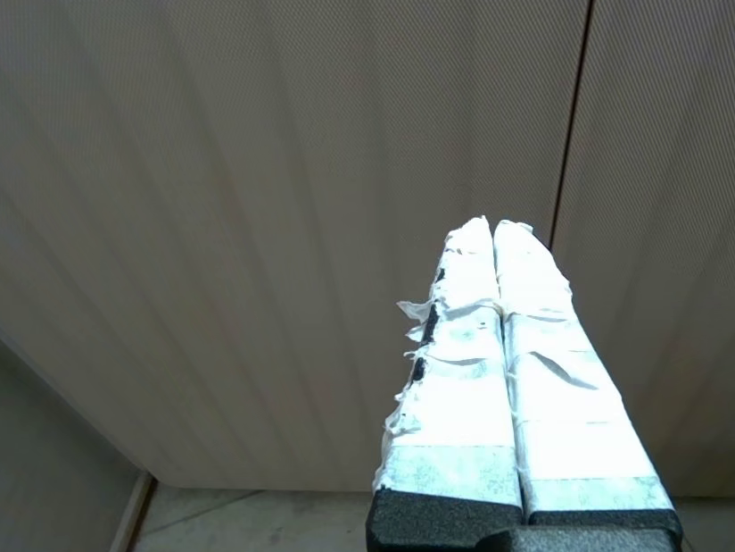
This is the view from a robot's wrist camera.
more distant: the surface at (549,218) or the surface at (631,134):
the surface at (549,218)
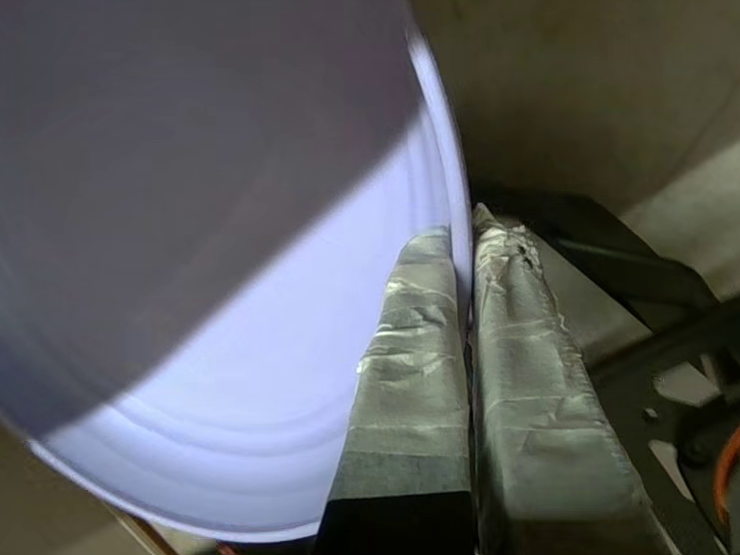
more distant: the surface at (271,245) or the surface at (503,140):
the surface at (503,140)
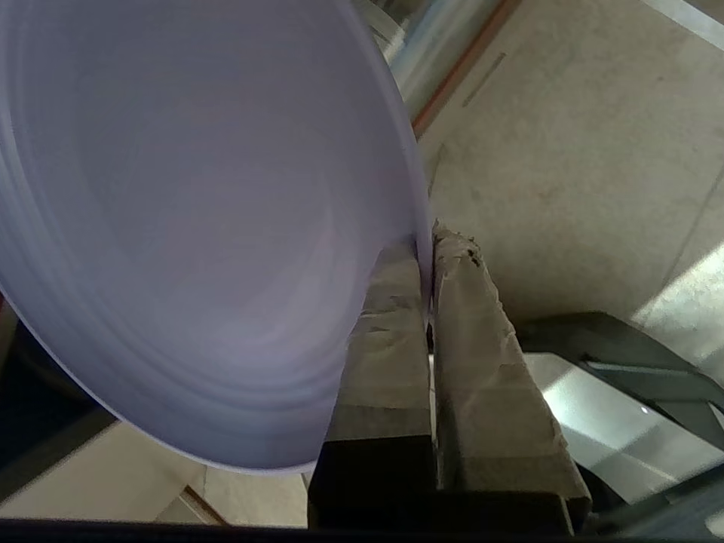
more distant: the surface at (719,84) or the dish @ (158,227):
the surface at (719,84)
